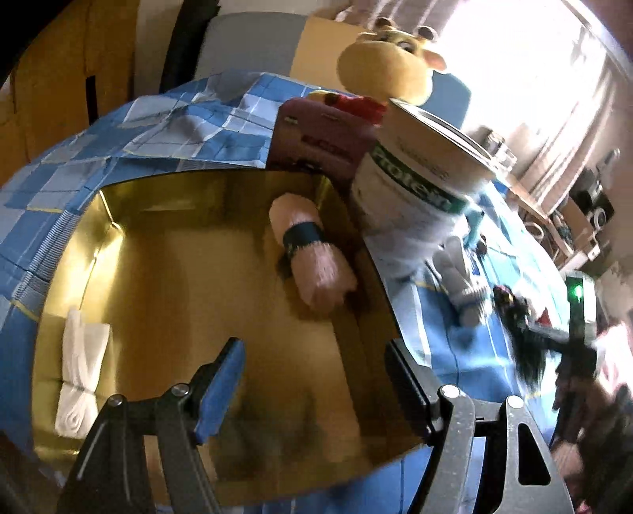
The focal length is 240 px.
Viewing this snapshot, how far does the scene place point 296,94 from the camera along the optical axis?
19.96 inches

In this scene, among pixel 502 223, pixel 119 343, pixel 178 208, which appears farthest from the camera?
pixel 502 223

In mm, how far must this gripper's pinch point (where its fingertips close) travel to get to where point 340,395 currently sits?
77

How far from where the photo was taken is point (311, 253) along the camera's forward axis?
0.199m

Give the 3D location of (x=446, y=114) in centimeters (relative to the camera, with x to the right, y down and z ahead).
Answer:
(55.2, -67.8, 73.7)

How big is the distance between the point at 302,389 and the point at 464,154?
0.219 meters

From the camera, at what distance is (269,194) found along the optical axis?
258 millimetres

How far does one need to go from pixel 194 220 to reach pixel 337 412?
236 mm

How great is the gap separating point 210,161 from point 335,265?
0.249 meters

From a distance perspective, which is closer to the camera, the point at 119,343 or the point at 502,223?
the point at 119,343

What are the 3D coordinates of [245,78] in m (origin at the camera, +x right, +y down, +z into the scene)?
(-0.188, -0.545, 0.486)

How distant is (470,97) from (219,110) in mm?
1019

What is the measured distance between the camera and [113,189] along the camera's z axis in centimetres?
19.3

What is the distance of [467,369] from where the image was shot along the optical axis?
216mm

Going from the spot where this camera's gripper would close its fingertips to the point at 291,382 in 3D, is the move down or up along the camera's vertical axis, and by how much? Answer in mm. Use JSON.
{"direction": "down", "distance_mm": 47}

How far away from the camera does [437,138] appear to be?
0.472 ft

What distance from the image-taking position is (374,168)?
0.204 metres

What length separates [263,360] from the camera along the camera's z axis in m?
0.178

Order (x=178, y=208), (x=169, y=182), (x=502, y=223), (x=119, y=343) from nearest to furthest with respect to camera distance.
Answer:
(x=119, y=343) < (x=169, y=182) < (x=178, y=208) < (x=502, y=223)

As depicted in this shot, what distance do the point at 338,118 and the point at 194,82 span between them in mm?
656

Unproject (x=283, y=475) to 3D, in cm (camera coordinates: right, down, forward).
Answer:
(-2.2, 14.1, 12.9)

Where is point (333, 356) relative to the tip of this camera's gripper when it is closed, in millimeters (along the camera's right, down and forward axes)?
(16, 31, 63)

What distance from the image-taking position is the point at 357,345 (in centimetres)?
20.2

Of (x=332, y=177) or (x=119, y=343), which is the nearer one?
(x=119, y=343)

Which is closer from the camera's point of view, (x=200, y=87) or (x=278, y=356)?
(x=278, y=356)

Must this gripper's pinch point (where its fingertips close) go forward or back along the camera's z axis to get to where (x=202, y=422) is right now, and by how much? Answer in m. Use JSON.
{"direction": "back", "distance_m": 0.067}

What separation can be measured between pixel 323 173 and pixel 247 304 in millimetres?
164
